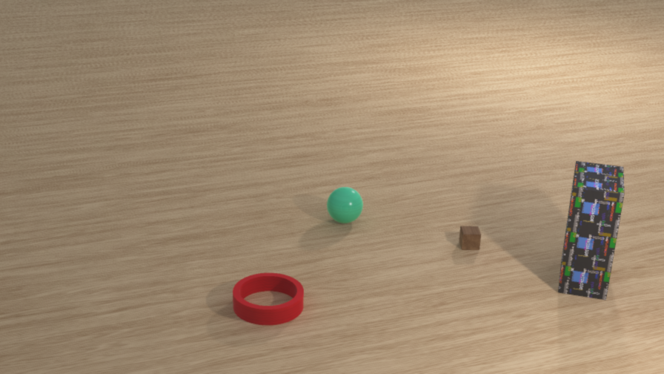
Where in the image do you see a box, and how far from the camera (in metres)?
(591,229), 1.228 metres

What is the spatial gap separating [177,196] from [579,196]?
2.161 ft

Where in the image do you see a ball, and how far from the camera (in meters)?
[344, 205], 1.421 meters

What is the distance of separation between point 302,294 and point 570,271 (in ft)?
1.203

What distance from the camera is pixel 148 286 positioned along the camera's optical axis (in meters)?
1.265

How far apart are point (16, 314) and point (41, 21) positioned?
149.5cm

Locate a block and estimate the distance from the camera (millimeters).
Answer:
[470, 237], 1376 millimeters

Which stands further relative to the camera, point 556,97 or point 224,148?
point 556,97

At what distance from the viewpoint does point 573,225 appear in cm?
123.3

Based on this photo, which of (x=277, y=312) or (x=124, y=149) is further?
(x=124, y=149)

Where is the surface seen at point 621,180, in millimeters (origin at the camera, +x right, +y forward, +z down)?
(386, 1236, -8)

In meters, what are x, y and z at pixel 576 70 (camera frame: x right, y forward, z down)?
(0.588, 2.226, -0.279)

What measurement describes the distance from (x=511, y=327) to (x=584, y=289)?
0.139m

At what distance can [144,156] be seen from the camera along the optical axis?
167.6 cm

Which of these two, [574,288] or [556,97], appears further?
[556,97]

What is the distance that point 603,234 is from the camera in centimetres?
122.7

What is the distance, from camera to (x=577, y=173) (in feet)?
4.118

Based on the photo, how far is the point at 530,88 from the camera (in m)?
2.093

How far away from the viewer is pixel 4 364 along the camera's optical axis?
109.5cm

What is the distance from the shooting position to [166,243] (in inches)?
54.35
